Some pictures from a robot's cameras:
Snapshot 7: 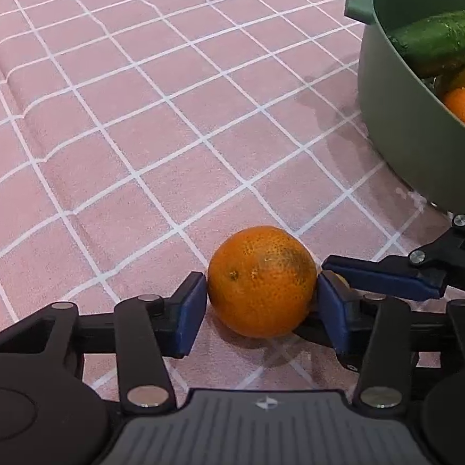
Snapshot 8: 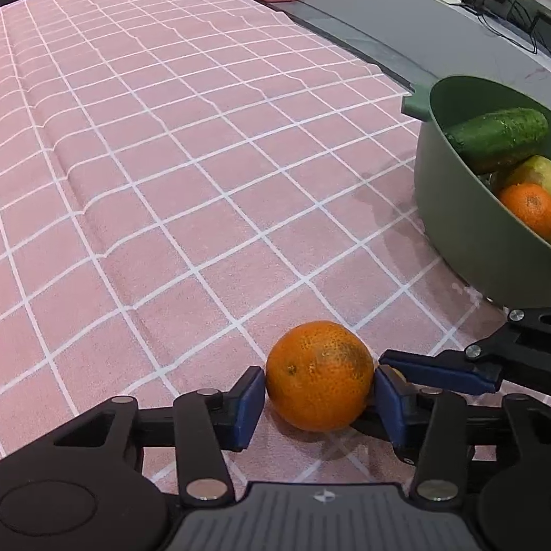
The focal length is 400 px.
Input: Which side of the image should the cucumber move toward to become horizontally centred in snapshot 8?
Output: Left.
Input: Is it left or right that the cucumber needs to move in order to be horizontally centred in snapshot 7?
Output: Left.
